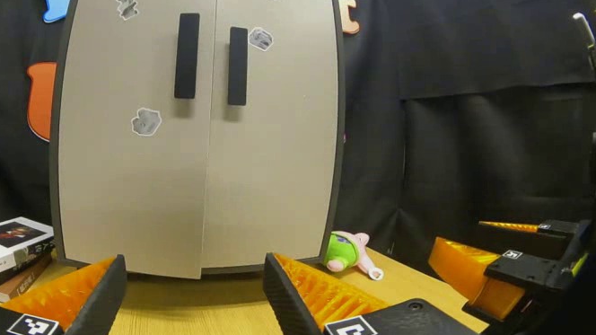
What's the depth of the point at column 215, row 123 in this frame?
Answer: About 0.385 m.
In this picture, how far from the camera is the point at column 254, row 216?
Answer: About 0.443 m.
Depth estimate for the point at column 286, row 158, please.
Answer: About 0.453 m.
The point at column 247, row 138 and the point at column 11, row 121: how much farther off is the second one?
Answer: About 0.111 m.
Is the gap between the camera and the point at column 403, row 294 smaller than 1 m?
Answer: Yes.
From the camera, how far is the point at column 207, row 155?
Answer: About 0.364 m.
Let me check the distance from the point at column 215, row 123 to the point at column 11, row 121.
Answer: About 0.741 m.
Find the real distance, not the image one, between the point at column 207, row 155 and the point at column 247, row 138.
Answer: About 0.073 m.
